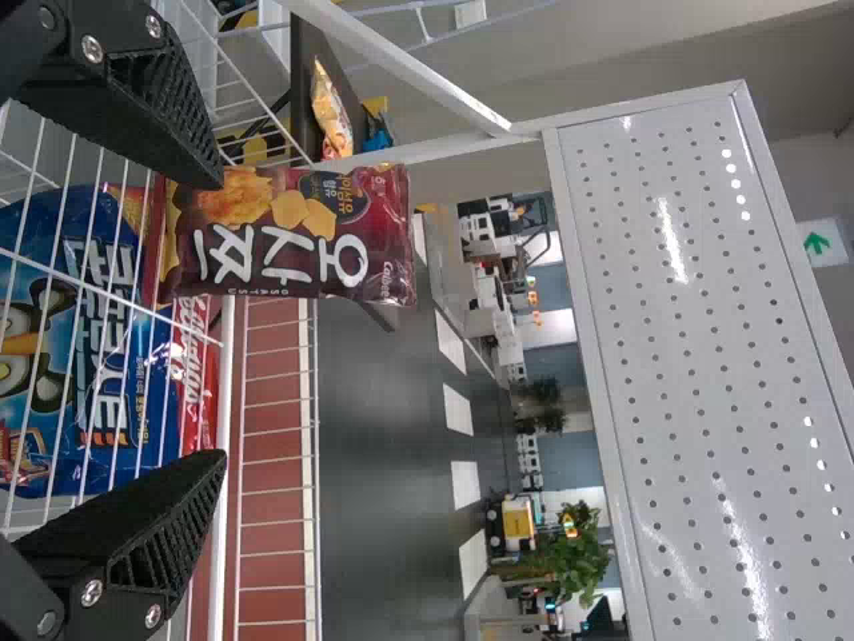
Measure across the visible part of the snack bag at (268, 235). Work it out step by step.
Actual span: about 22.8 cm
Edge pixels: (164, 235), (410, 235)
Apparent span = 410 - 164 = 246 px
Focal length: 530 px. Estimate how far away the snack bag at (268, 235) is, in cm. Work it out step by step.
Depth = focal length * actual span / apparent span = 530 * 22.8 / 246 = 49.1 cm
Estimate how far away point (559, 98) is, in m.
2.060
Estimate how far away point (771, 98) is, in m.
2.056
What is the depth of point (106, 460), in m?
0.435
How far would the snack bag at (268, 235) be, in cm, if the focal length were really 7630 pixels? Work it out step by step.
Depth = focal length * actual span / apparent span = 7630 * 22.8 / 246 = 707.2 cm
